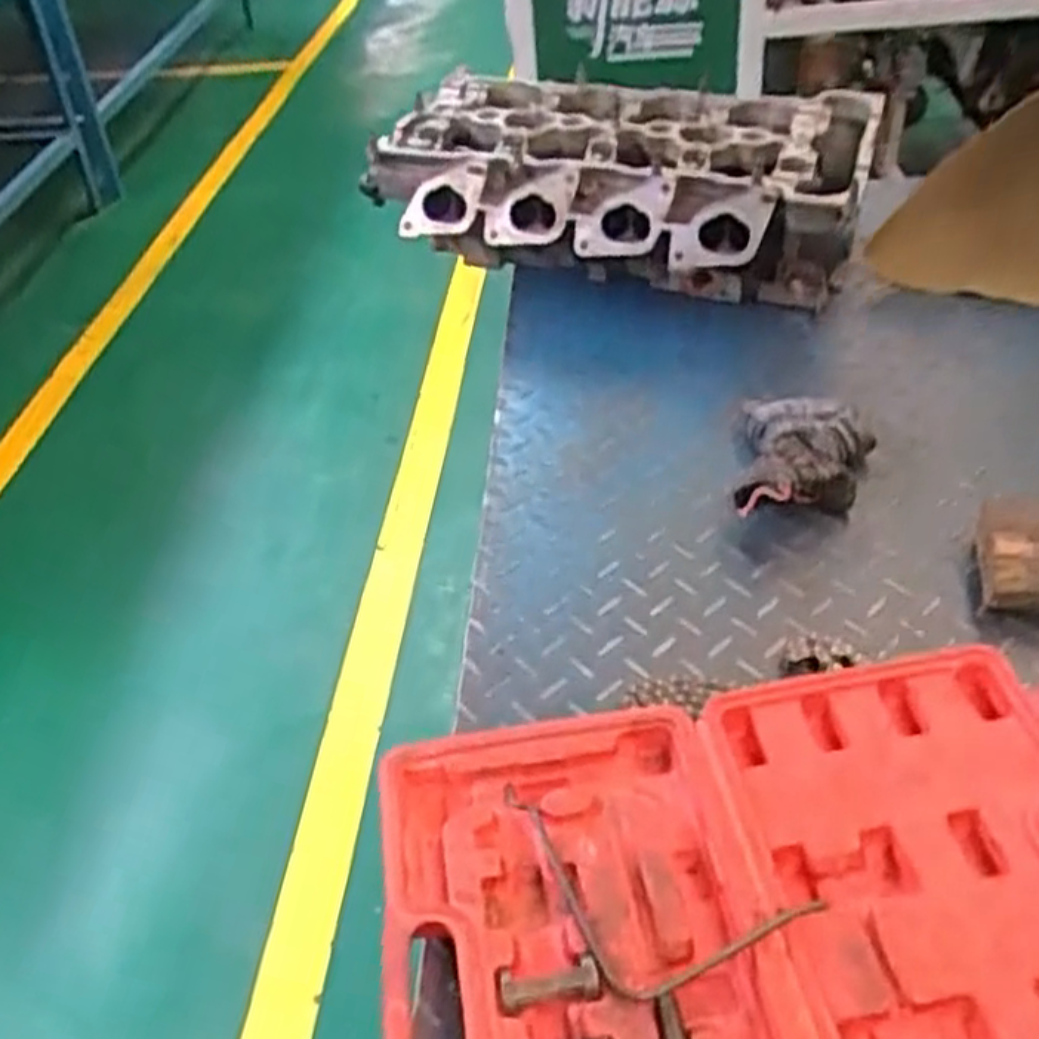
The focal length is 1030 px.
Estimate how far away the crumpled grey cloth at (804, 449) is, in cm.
82.6
